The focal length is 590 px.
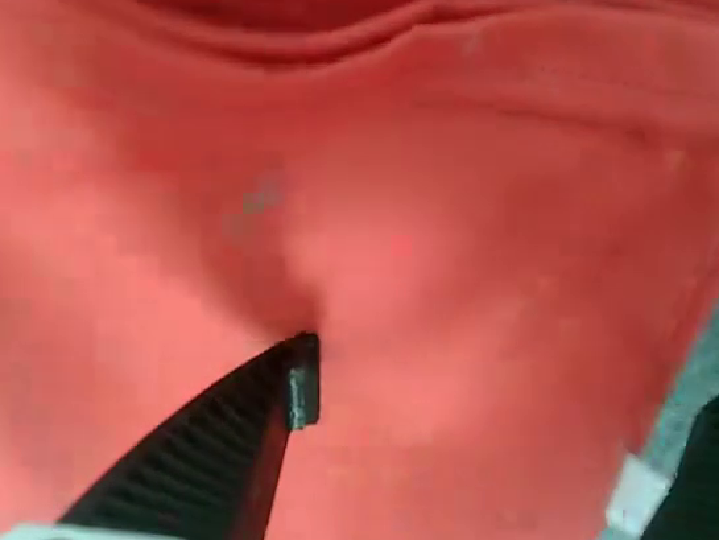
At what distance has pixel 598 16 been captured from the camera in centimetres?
10.2

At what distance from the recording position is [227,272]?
129 mm

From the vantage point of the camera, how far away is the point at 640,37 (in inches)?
4.07

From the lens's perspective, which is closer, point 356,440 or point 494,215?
point 494,215

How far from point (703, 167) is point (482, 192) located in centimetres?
4.3

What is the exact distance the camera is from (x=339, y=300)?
0.13m

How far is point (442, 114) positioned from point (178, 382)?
0.285 ft

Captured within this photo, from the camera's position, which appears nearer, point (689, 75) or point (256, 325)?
point (689, 75)

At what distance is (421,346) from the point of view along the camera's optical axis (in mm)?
136

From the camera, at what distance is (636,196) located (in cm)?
11.9

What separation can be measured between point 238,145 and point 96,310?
0.05m

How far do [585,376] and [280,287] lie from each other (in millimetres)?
73

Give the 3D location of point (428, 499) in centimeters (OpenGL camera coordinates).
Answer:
(1.8, -6.0, -15.8)

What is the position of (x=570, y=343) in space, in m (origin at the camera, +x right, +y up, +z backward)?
(0.048, -0.017, -0.135)

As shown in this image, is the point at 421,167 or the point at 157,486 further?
the point at 421,167

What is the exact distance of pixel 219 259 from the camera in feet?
0.42

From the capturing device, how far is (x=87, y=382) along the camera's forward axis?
14.3 cm

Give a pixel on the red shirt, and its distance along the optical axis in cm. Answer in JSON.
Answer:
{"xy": [455, 203], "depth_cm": 11.9}
